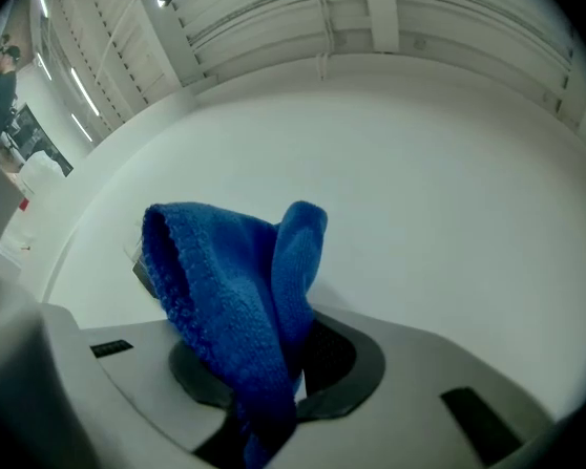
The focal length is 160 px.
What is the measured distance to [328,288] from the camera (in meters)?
0.11

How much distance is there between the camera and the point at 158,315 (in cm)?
13.2

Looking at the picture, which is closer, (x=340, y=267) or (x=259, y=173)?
(x=340, y=267)

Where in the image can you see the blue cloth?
[227,290]

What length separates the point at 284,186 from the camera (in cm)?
19.0

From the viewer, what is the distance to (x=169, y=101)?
3.038 feet

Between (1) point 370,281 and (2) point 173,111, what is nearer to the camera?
(1) point 370,281

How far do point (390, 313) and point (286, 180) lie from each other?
6.90 inches

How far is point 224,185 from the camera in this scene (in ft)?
0.77

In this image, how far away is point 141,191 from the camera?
35.0 cm

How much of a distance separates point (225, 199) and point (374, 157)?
0.21 m

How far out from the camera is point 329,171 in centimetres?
18.1

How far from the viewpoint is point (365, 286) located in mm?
102

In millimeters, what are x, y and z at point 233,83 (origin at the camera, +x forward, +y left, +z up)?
(845, 437, 1121)

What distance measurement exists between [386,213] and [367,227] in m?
0.02

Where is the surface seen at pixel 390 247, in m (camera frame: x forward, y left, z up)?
(0.112, -0.075, -0.010)

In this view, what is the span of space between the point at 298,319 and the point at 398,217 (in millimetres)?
115

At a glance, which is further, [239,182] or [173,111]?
[173,111]
